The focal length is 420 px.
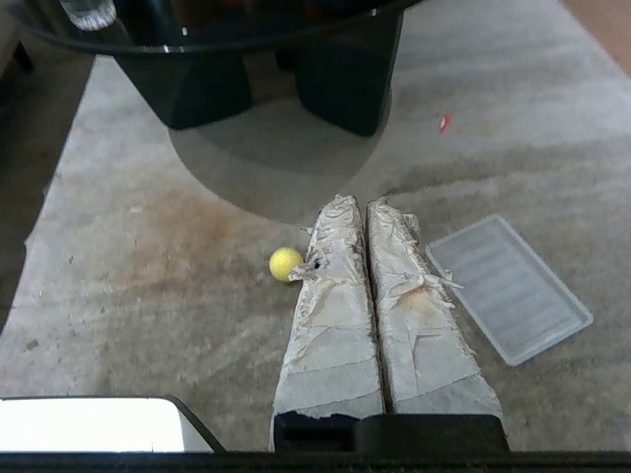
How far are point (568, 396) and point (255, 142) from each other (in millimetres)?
870

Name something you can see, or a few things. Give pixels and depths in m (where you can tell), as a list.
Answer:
- ribbed lid (509, 288): 0.791 m
- tennis ball (284, 265)

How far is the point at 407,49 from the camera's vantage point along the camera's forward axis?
4.163ft

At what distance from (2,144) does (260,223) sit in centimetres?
82.1

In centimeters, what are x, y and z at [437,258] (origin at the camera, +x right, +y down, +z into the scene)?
(24.3, 4.5, 84.4)

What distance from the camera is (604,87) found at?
1093 mm

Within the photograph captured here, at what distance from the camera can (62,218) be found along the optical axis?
1.022 m

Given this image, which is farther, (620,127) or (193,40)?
(620,127)

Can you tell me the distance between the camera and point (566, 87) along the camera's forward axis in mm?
1103

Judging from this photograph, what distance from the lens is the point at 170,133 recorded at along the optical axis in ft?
3.808

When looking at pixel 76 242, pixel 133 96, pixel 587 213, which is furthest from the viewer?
pixel 133 96

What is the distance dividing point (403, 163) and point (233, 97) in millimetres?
477

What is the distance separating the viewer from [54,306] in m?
0.882

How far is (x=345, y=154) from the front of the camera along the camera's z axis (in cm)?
104.1

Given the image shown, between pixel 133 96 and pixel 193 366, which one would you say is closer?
pixel 193 366

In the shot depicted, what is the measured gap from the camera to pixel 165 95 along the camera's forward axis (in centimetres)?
105.0

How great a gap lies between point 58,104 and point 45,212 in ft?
1.417

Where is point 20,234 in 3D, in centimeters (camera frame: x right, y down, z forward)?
(-69.0, -0.5, 100.7)
